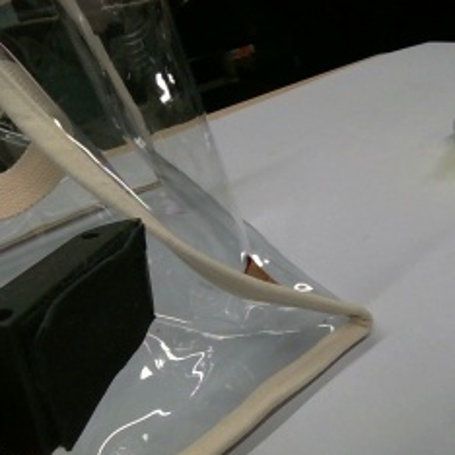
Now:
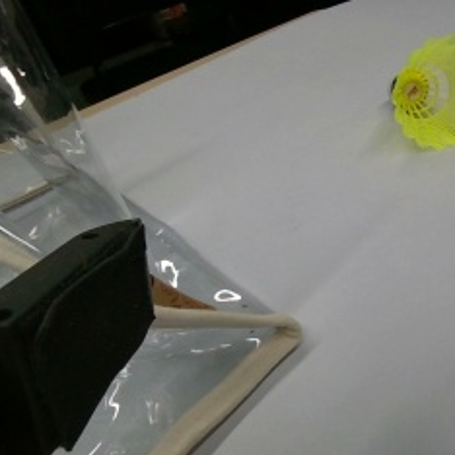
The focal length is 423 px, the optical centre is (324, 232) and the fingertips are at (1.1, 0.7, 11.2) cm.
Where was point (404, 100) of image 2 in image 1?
out of view
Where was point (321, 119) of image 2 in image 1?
[390, 146]
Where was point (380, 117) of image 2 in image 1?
[445, 147]
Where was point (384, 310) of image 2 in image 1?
[448, 311]
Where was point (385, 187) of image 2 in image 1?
[450, 208]
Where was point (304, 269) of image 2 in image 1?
[374, 271]
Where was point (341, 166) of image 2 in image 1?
[408, 187]
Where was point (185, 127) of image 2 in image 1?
[265, 145]
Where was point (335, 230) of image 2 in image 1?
[402, 241]
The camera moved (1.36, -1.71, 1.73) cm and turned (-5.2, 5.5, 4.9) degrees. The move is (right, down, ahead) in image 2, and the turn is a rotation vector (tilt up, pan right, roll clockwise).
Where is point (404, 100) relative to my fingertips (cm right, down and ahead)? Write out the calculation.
In image 1: out of view, so can't triangulate
Estimated depth: about 26.5 cm
Right of the camera = (x - centre x) * depth / focal length = (404 - 324) * 26.5 / 423 = 5.0 cm
Down from the camera = (y - centre y) * depth / focal length = (100 - 232) * 26.5 / 423 = -8.3 cm
From the fingertips = (right, down, depth) - fingertips = (5.0, -8.3, 26.5) - (1.1, 0.7, 11.2) = (3.9, -9.0, 15.3) cm
If I closed now, would that point be between the fingertips? no
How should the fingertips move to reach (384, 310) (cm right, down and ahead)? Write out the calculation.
In image 1: (448, 311)
Lens distortion: small
With the camera's turn undone = (448, 311) rotated by (5.2, -5.5, -4.9) degrees = (408, 262)
Disparity in y = 262 - 310 = -48 px
Pixels from centre = 262 - 232 = 30 px
Depth = (focal length * move down - pixels from centre * move ahead) / disparity = (423 * (-1.71) - 30 * 1.73) / (-48) = (-723.33 - 51.9) / (-48) = -775.23 / (-48) = 16.2 cm
Right of the camera = (x - centre x) * depth / focal length = (384 - 324) * 16.2 / 423 = 2.3 cm
Down from the camera = (y - centre y) * depth / focal length = (310 - 232) * 16.2 / 423 = 3.0 cm
From the fingertips = (right, down, depth) - fingertips = (2.3, 3.0, 16.2) - (1.1, 0.7, 11.2) = (1.2, 2.3, 5.0) cm
If I closed now, would that point be between the fingertips? no
